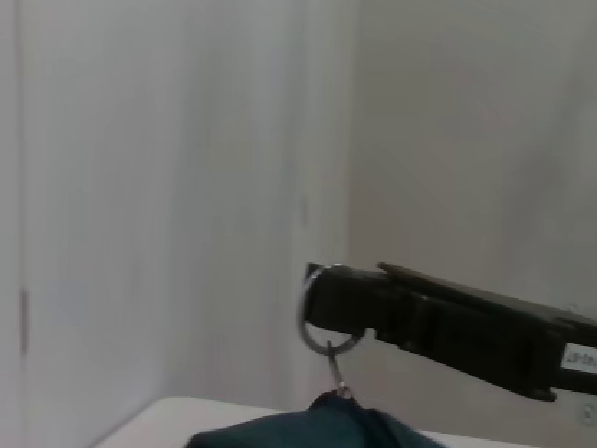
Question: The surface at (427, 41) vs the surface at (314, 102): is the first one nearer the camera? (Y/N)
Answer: N.

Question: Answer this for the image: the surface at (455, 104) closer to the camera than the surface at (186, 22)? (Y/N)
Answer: N.

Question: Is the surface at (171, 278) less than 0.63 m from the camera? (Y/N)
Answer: N.

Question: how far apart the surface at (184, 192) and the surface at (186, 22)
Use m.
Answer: roughly 0.16 m

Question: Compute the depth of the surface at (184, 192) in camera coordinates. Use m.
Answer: I'd estimate 0.82 m.

